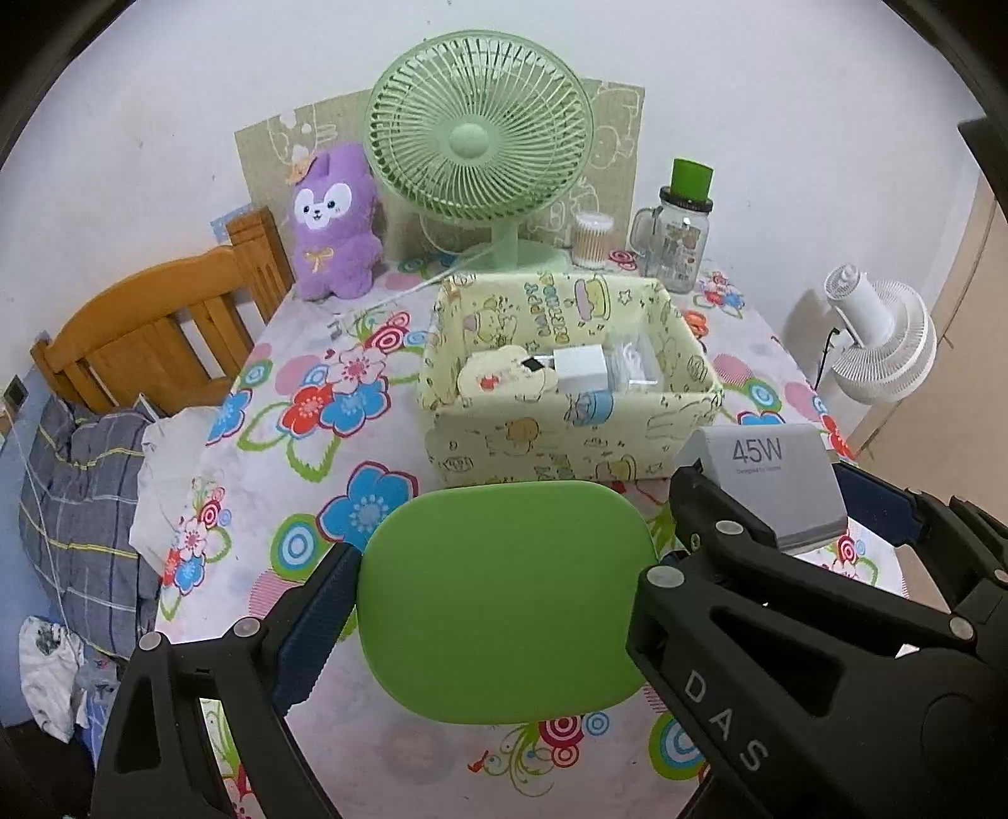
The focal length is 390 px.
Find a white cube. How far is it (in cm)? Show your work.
Location: (580, 369)
Opposite edges: (556, 372), (607, 367)
Apparent size = sqrt((607 - 556)**2 + (372 - 367)**2) = 51 px
Physical size ~ 4.4 cm
Depth = focal length * physical size / apparent size = 390 * 4.4 / 51 = 33.6 cm
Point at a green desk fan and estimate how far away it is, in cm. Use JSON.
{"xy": [479, 152], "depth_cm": 26.5}
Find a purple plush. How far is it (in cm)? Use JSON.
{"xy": [334, 221], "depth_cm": 40.2}
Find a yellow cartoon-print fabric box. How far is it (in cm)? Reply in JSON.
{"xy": [567, 435], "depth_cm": 23.5}
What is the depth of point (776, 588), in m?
0.063
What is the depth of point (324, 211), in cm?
39.4
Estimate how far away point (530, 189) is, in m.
0.305
